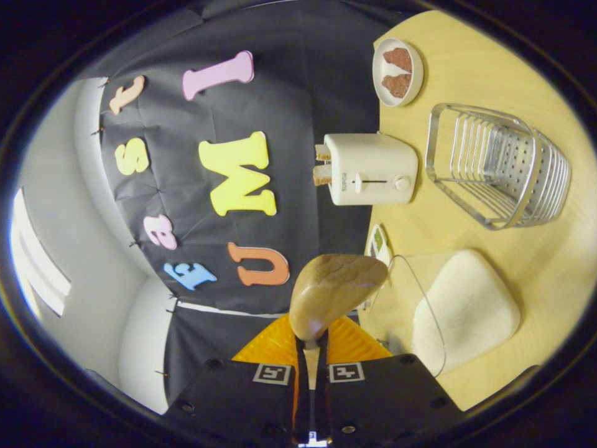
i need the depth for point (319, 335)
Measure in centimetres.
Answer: 9.7
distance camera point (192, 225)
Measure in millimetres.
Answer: 864
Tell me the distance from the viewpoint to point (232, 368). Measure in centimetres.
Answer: 5.9
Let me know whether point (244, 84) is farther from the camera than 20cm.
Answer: yes
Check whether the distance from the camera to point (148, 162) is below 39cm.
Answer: no
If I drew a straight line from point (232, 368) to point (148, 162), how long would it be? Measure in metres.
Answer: 1.018
